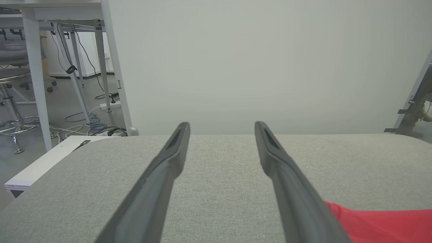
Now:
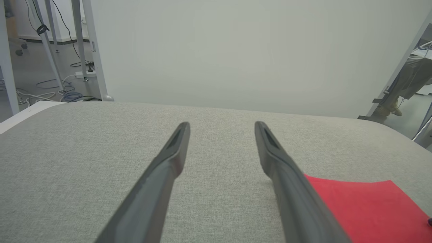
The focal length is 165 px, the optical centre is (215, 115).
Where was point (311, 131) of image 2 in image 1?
[338, 153]
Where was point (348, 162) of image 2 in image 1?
[383, 187]
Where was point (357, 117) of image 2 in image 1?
[384, 130]
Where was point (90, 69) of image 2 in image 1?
[113, 100]
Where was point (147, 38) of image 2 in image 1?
[167, 73]
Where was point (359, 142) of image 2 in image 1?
[392, 162]
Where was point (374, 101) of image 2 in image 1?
[399, 112]
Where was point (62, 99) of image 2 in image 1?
[89, 131]
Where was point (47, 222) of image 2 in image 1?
out of view
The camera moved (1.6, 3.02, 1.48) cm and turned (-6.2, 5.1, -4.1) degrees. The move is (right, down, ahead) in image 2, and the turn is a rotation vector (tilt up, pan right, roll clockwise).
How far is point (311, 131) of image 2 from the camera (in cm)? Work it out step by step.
Match in image 1: (338, 153)
Lens distortion: small
Without the rotation = (338, 153) rotated by (6.2, -5.1, 4.1) degrees = (312, 140)
Shift in y = 140 − 131 = 9 px, too small to triangulate
Estimated depth ≈ 41.4 cm
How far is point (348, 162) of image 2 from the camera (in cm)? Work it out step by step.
Match in image 1: (383, 187)
Lens distortion: too large to triangulate
Estimated depth ≈ 32.1 cm
